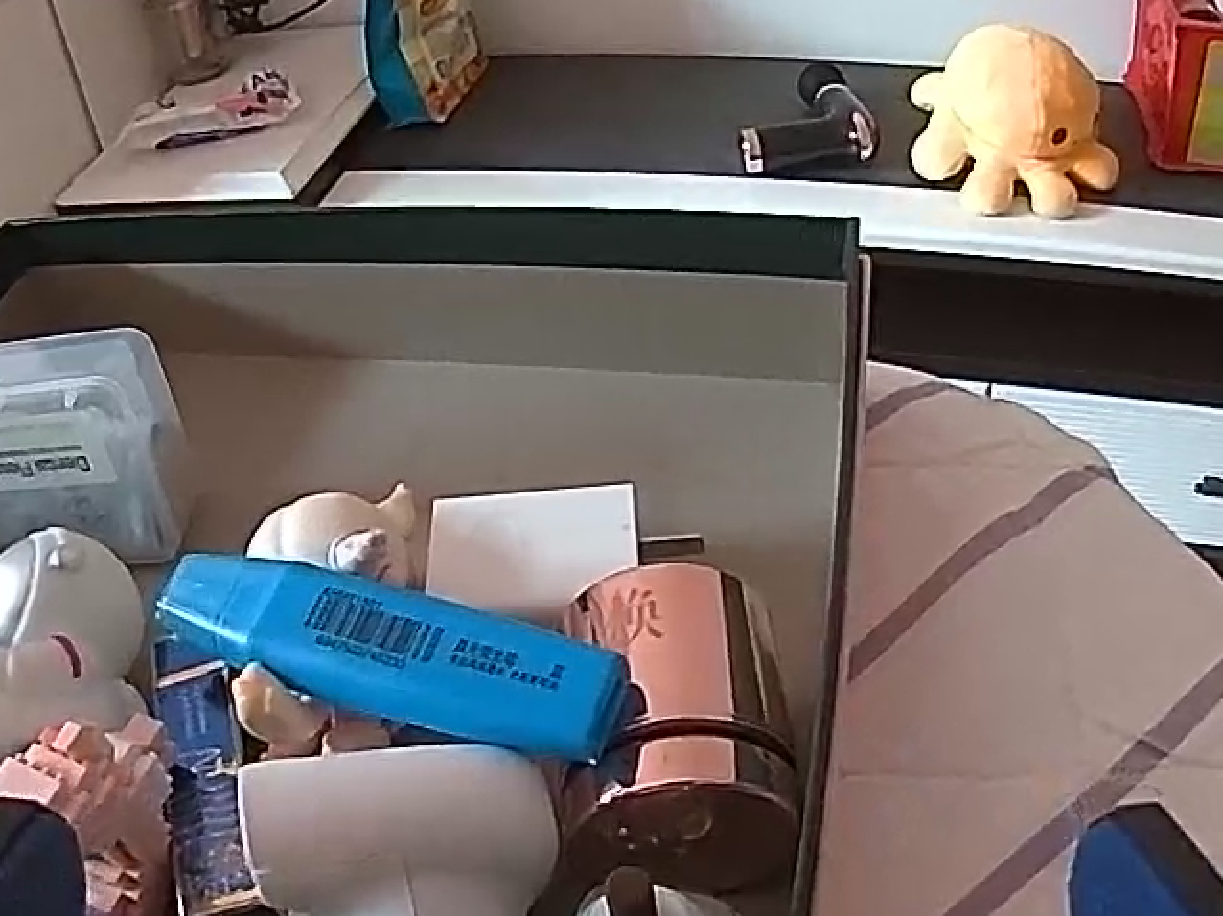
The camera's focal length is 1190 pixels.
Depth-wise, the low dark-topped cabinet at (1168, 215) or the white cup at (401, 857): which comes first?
The white cup, by the look of it.
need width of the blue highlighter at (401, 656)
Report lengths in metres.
Looks like 0.025 m.
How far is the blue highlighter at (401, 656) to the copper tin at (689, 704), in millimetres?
Around 53 mm.
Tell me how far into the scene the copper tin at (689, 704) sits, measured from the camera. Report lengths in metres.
Approximately 0.210 m.
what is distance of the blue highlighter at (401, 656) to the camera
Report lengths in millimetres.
The depth is 215 mm.
